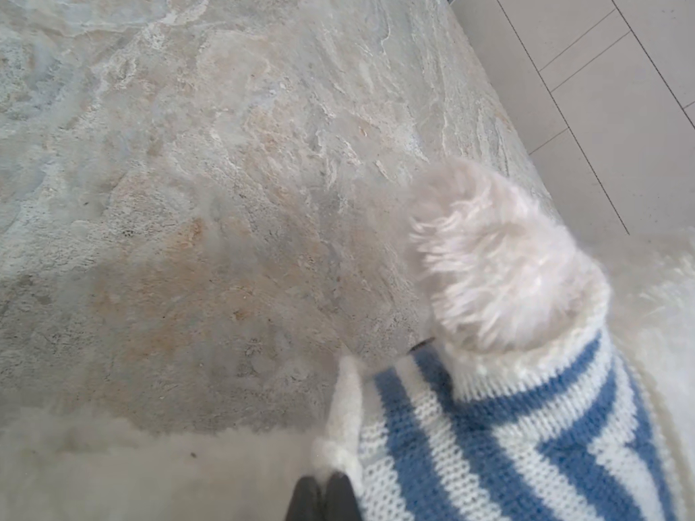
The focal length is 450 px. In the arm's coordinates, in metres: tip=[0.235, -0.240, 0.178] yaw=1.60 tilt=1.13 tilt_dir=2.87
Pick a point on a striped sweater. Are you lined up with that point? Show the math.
Striped sweater: at (502, 460)
Spot straight below the gripper: (317, 502)
Offset right in the picture ≈ 0.026 m
Offset up in the picture ≈ 0.005 m
Picture right, in the arm's axes = (cos(yaw), sin(yaw)) = (cos(1.60), sin(1.60)) = (-0.029, 1.000)
Picture up, in the arm's axes = (-sin(yaw), cos(yaw)) = (-1.000, -0.029)
Move = offset right × picture right + offset up × picture up = 0.026 × (-0.029, 1.000) + 0.005 × (-1.000, -0.029) = (-0.006, 0.026) m
New position = tip + move = (0.235, -0.240) + (-0.006, 0.026) = (0.229, -0.214) m
Distance to move = √((-0.006)² + 0.026²) = 0.027 m
Lined up (within 0.02 m)? 0.027 ≥ 0.02, so no
